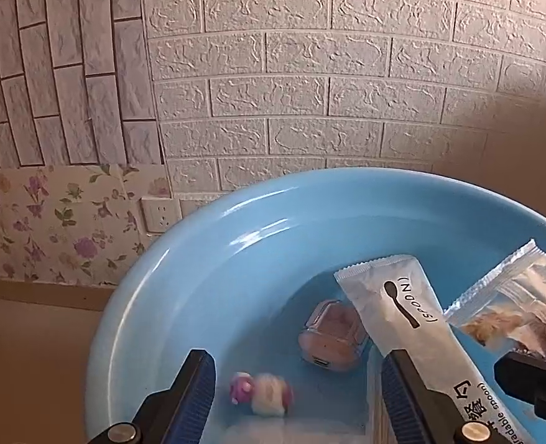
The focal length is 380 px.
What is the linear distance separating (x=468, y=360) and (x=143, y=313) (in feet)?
0.496

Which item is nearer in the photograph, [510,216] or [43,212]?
[510,216]

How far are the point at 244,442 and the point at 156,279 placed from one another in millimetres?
92

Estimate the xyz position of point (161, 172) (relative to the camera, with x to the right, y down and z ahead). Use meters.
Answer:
(-0.219, -0.099, 0.727)

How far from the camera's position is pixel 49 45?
576 mm

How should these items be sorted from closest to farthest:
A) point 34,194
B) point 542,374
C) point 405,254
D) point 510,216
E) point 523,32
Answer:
point 542,374, point 510,216, point 405,254, point 523,32, point 34,194

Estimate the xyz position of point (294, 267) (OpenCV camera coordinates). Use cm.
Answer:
(1.3, 2.8, 23.1)

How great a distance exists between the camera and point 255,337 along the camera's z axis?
215 mm

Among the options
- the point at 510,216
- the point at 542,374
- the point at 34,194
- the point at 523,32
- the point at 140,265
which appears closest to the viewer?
the point at 542,374

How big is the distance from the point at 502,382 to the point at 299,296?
0.453ft

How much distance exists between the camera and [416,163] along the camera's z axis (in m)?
0.664

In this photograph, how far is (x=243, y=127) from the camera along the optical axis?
25.99 inches

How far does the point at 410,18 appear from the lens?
51.7cm

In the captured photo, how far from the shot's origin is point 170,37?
0.570 metres

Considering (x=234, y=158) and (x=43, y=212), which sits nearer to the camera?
(x=234, y=158)

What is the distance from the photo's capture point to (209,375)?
11.0cm

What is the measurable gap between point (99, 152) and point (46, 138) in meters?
0.136

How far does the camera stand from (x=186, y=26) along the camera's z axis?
0.559 m

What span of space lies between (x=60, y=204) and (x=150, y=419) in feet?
2.802

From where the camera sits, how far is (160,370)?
5.74 inches

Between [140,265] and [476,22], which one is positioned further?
[476,22]

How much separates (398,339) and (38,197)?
87.8cm

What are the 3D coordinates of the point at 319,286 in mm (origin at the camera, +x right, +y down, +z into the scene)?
(29, 40, 237)
